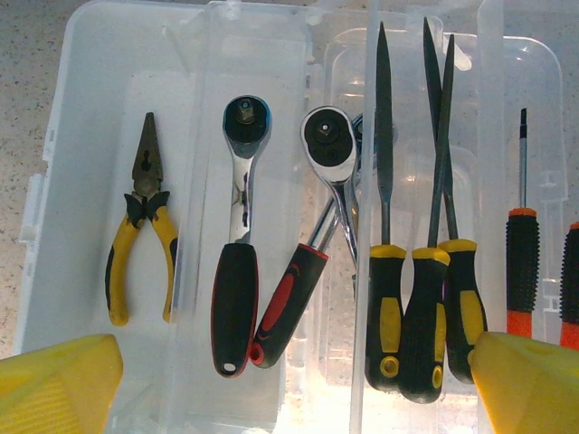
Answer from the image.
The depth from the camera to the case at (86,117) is 237 millimeters.
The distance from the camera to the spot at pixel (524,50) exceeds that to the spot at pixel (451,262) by 97 millimeters.
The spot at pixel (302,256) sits 184 millimeters from the camera.
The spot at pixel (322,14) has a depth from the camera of 197 millimeters.
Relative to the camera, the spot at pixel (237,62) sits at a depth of 266 millimeters.
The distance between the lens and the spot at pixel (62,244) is 221 millimeters.
